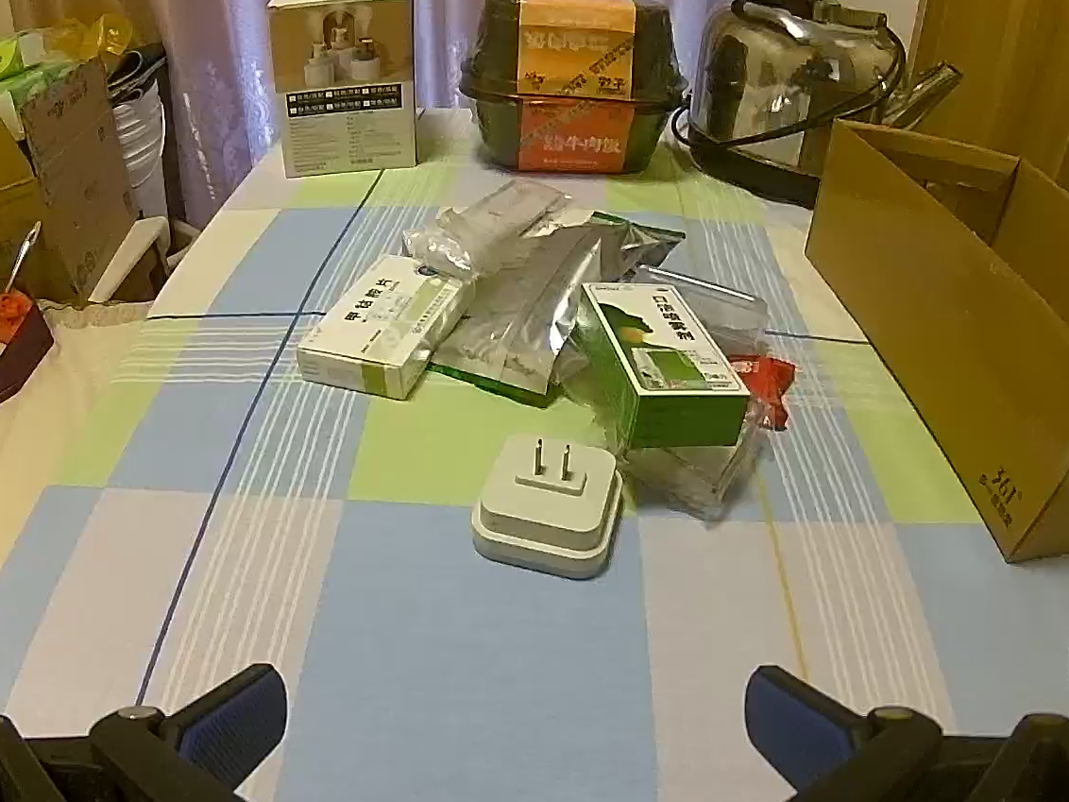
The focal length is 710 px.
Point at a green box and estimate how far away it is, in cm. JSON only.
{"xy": [670, 384], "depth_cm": 30.3}
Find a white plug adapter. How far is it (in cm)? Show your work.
Pixel: (549, 504)
Edges: (484, 489), (615, 520)
Size in the image = sqrt((615 - 484)^2 + (520 - 489)^2) = 135 px
Actual size ≈ 6.1 cm
Distance from the camera = focal length * actual size / size in the image = 710 * 6.1 / 135 = 32.1 cm
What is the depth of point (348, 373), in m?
0.396
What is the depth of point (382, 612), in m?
0.303
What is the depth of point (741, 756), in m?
0.259
